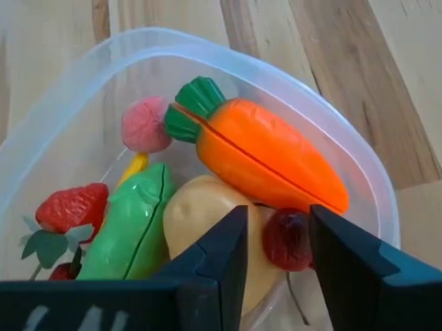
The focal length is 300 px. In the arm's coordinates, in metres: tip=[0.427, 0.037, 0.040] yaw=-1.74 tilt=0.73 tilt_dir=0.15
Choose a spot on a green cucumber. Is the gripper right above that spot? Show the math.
Green cucumber: pixel (130, 232)
Going straight down, the gripper lands at: (283, 218)
Offset right in the image ≈ -0.060 m
Offset up in the image ≈ -0.005 m
Image right, in the arm's axes = (cos(yaw), sin(yaw)) = (cos(-1.74), sin(-1.74)) = (-0.168, -0.986)
Image up, in the arm's axes = (-sin(yaw), cos(yaw)) = (0.986, -0.168)
Move = offset right × image right + offset up × image up = -0.060 × (-0.168, -0.986) + (-0.005) × (0.986, -0.168) = (0.005, 0.060) m
Target = tip + move = (0.427, 0.037) + (0.005, 0.060) = (0.432, 0.097) m
Distance to move = √(0.005² + 0.060²) = 0.060 m
Lined up (within 0.02 m)? 0.060 ≥ 0.02, so no
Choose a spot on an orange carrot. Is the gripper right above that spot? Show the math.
Orange carrot: pixel (267, 155)
Going straight down, the gripper lands at: (283, 218)
Offset right in the image ≈ -0.004 m
Offset up in the image ≈ 0.022 m
Image right, in the arm's axes = (cos(yaw), sin(yaw)) = (cos(-1.74), sin(-1.74)) = (-0.168, -0.986)
Image up, in the arm's axes = (-sin(yaw), cos(yaw)) = (0.986, -0.168)
Move = offset right × image right + offset up × image up = -0.004 × (-0.168, -0.986) + 0.022 × (0.986, -0.168) = (0.022, 0.000) m
Target = tip + move = (0.427, 0.037) + (0.022, 0.000) = (0.449, 0.037) m
Distance to move = √(0.022² + 0.000²) = 0.022 m
Lined up (within 0.02 m)? 0.022 ≥ 0.02, so no
